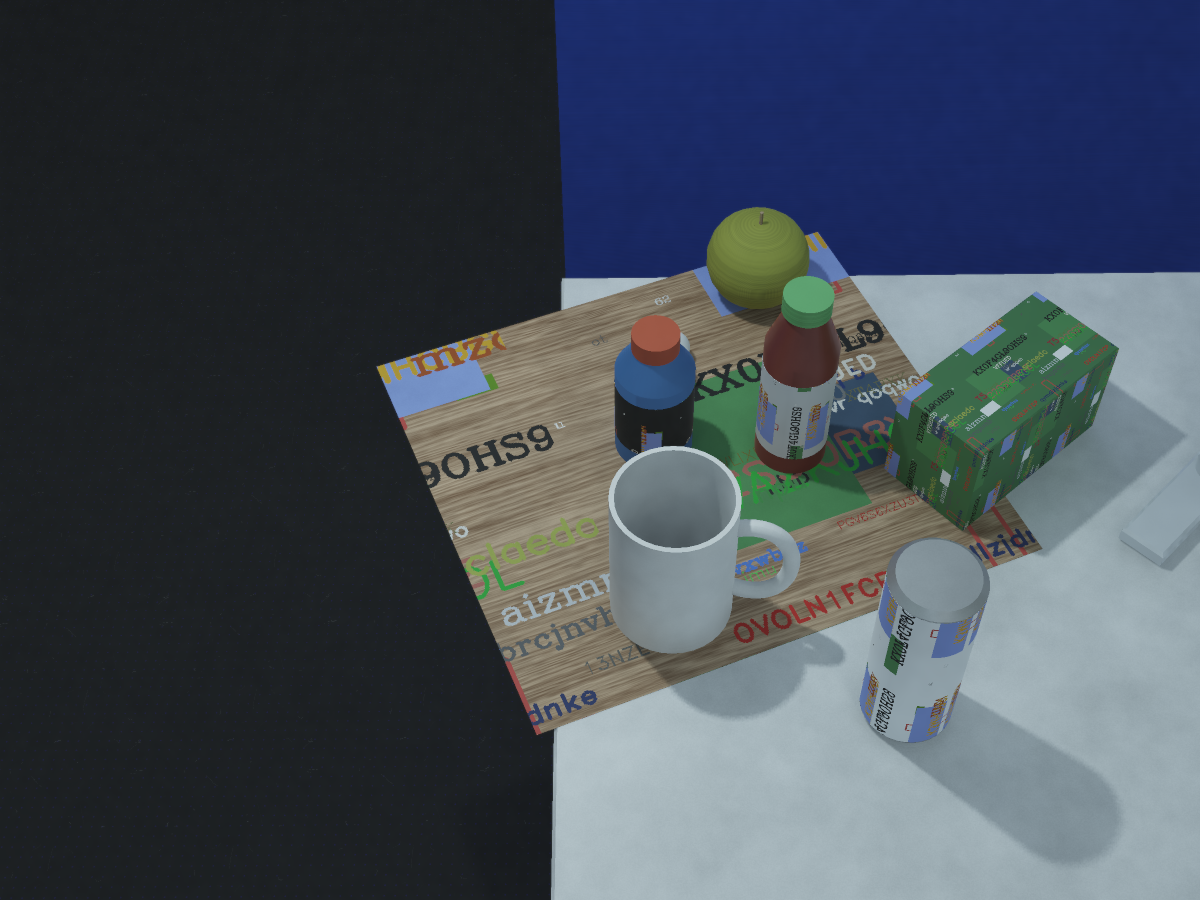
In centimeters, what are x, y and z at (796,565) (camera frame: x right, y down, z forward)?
(11.2, 6.6, 93.5)

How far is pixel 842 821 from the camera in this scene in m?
0.903

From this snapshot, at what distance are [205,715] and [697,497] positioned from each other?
0.895 m

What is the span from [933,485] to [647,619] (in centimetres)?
20.9

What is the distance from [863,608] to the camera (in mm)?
989

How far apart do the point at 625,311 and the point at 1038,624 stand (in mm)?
357

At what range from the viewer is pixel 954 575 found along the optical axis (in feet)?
2.764

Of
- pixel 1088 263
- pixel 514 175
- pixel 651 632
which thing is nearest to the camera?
pixel 651 632

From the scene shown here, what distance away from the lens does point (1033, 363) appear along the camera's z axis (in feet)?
3.305

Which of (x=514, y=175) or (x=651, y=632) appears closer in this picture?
(x=651, y=632)

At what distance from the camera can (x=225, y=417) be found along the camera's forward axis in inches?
76.25

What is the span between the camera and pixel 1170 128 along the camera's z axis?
4.836ft

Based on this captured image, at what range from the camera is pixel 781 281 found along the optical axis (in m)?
1.103

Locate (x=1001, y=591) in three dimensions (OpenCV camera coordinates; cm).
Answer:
(24.4, 8.6, 99.6)

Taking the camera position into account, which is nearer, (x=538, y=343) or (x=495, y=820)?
(x=538, y=343)

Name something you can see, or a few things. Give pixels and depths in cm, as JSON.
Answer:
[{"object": "mug", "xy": [687, 579], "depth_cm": 91.1}, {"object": "bottle", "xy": [798, 378], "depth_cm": 98.1}]

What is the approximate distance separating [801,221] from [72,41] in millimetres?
1320

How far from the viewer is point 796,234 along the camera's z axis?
1109 mm
